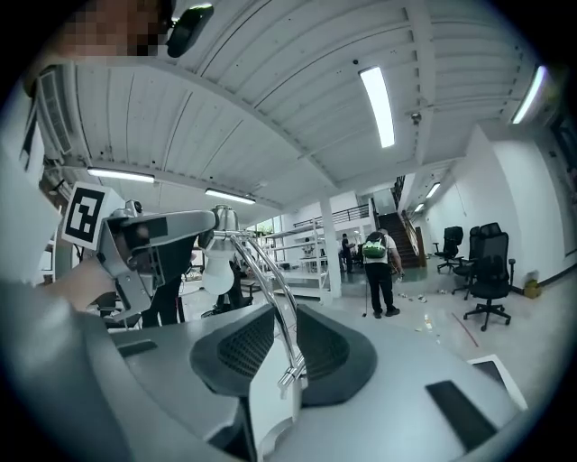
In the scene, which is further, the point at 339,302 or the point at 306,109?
the point at 339,302

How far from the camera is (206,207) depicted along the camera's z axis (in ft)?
13.109

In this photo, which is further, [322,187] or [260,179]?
[322,187]

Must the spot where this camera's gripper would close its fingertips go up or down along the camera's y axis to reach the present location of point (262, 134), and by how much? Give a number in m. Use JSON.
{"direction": "up", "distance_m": 1.565}

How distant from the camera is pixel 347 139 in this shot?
76.18 inches

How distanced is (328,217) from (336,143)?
1846mm

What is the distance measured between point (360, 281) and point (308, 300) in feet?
6.269

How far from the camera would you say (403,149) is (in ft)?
6.564

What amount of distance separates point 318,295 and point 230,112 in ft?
12.540

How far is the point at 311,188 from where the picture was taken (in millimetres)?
3600

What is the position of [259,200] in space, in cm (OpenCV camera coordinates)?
(-80.1, -96.2, 379.1)

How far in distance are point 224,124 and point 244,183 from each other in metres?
1.629

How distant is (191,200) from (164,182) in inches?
52.59

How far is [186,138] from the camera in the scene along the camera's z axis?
1528 millimetres

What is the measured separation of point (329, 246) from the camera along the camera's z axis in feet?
11.055

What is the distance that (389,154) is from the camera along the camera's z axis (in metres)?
2.224

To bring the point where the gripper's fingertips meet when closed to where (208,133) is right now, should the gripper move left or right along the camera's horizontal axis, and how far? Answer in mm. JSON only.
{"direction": "left", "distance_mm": 1147}

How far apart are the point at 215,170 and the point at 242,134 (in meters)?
1.067

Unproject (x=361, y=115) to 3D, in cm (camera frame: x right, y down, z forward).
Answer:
(106.6, -171.2, 145.7)

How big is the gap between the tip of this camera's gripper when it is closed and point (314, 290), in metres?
3.798

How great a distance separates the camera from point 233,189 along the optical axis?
3222mm

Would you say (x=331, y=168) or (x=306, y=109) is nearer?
(x=306, y=109)

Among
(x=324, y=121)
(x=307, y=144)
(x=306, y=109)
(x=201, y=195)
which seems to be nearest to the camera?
(x=306, y=109)

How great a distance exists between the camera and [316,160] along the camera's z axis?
8.148 ft

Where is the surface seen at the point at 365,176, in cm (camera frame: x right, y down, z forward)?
(192.0, -142.2, 292.8)

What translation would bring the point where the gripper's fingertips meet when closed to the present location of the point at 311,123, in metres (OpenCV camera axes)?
(0.359, -1.667, 1.535)

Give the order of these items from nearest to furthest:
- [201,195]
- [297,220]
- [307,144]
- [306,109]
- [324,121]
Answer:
[306,109], [324,121], [307,144], [201,195], [297,220]
